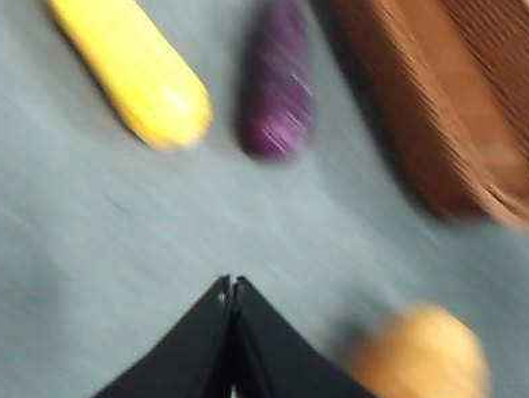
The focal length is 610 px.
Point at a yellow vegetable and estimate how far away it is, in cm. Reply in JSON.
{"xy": [156, 94], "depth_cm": 30.7}
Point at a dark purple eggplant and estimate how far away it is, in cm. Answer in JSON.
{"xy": [277, 112], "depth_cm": 34.8}
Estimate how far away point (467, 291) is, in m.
0.398
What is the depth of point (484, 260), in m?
0.422
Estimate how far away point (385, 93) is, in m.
0.427
